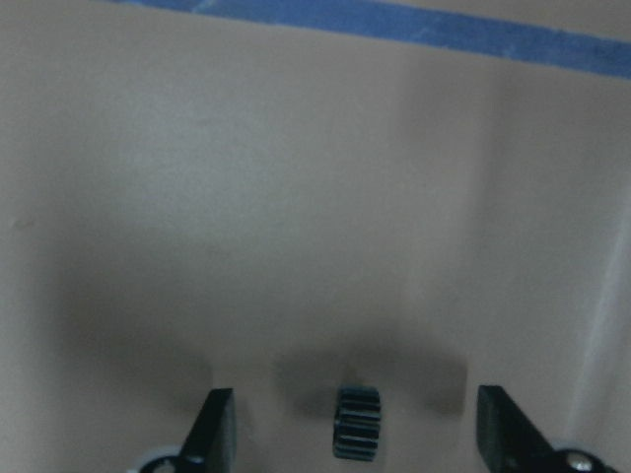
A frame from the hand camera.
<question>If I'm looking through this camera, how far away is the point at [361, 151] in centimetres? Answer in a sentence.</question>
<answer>It's 14.0 centimetres away.</answer>
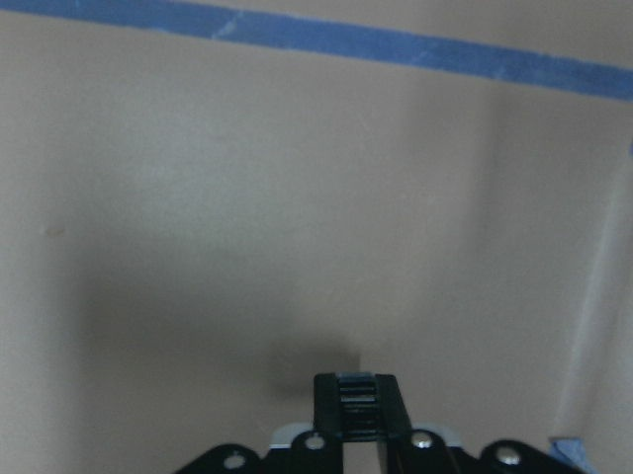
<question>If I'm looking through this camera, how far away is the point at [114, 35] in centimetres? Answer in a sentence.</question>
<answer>It's 15.2 centimetres away.</answer>
